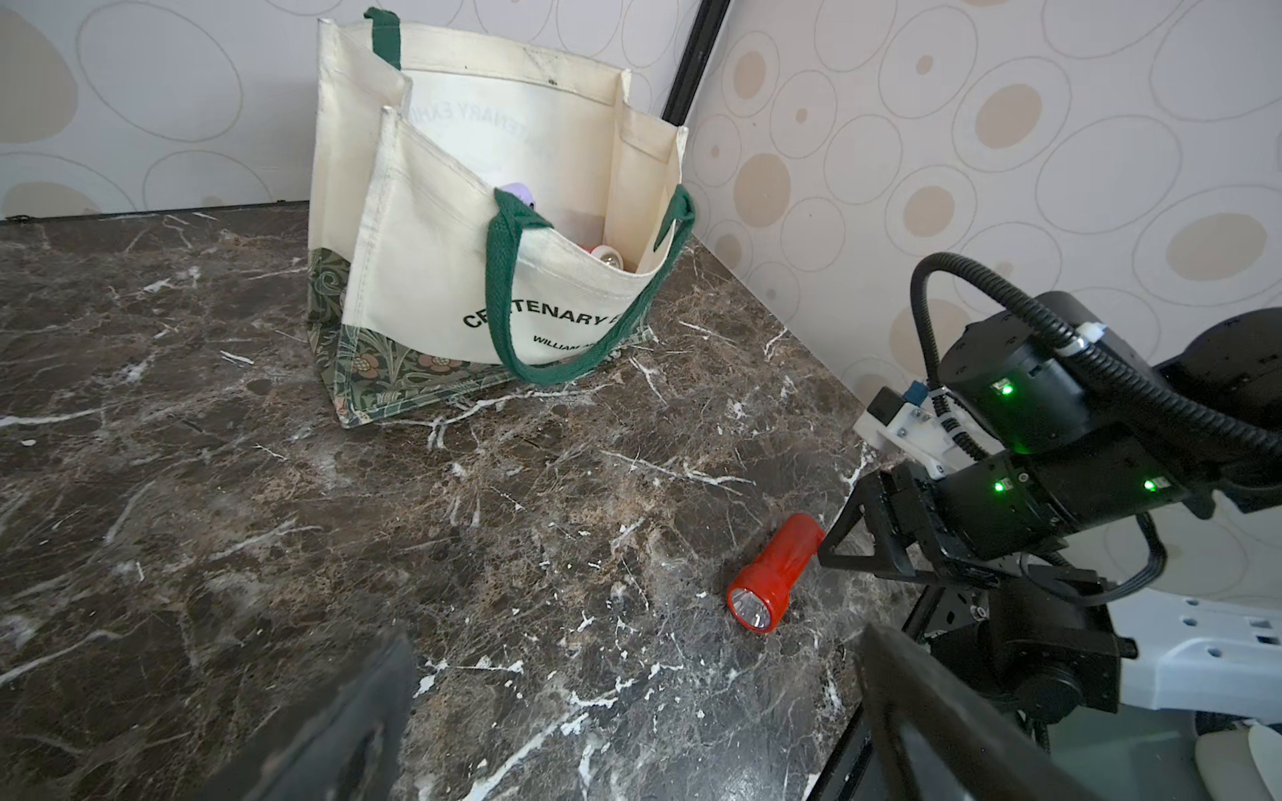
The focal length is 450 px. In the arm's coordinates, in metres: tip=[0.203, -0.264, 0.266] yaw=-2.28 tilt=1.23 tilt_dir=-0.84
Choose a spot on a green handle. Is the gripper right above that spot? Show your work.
Green handle: at (514, 218)
Where the gripper would land: (493, 773)
Gap right in the picture ≈ -0.057 m (measured parallel to the ground, though from here the point appears right of the landing spot)
Gap up in the picture ≈ 0.208 m
Picture right, in the arm's axes = (cos(yaw), sin(yaw)) = (cos(-2.28), sin(-2.28)) = (-0.651, -0.759)
Picture up, in the arm's axes = (-sin(yaw), cos(yaw)) = (0.759, -0.651)
Move = gap right × picture right + gap up × picture up = -0.057 × (-0.651, -0.759) + 0.208 × (0.759, -0.651) = (0.195, -0.092) m
Goal = tip + move = (0.203, -0.264) + (0.195, -0.092) = (0.398, -0.356) m
Distance to move = √(0.195² + (-0.092)²) = 0.216 m
Lined up (within 0.02 m)? 0.216 ≥ 0.02, so no
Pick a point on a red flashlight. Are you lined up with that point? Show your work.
Red flashlight: at (758, 591)
Where the gripper would land: (493, 773)
Gap right in the picture ≈ 0.181 m
Gap up in the picture ≈ 0.110 m
Picture right, in the arm's axes = (cos(yaw), sin(yaw)) = (cos(-2.28), sin(-2.28)) = (-0.651, -0.759)
Picture up, in the arm's axes = (-sin(yaw), cos(yaw)) = (0.759, -0.651)
Move = gap right × picture right + gap up × picture up = 0.181 × (-0.651, -0.759) + 0.110 × (0.759, -0.651) = (-0.034, -0.209) m
Goal = tip + move = (0.203, -0.264) + (-0.034, -0.209) = (0.169, -0.473) m
Distance to move = √((-0.034)² + (-0.209)²) = 0.212 m
Lined up (within 0.02 m)? 0.212 ≥ 0.02, so no
